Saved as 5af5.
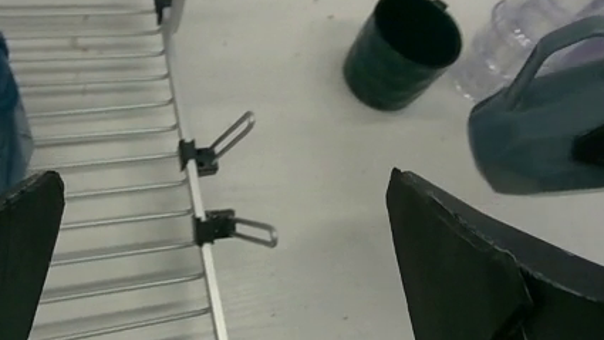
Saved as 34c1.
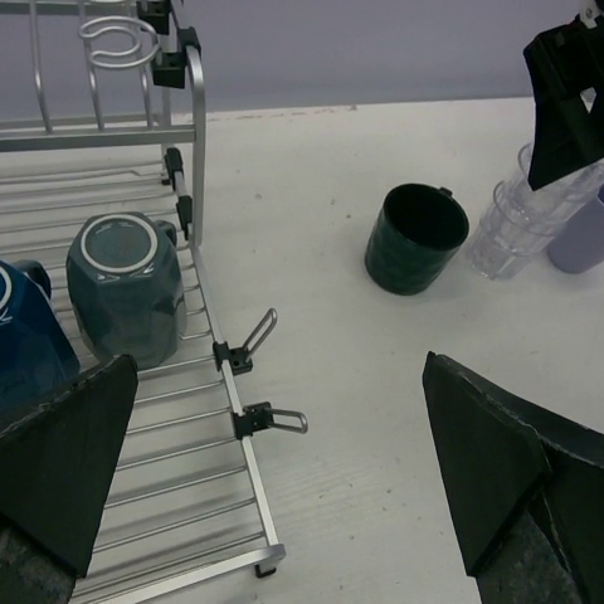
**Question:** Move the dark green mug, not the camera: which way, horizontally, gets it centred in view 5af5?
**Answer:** Left

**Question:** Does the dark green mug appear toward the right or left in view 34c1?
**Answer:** Right

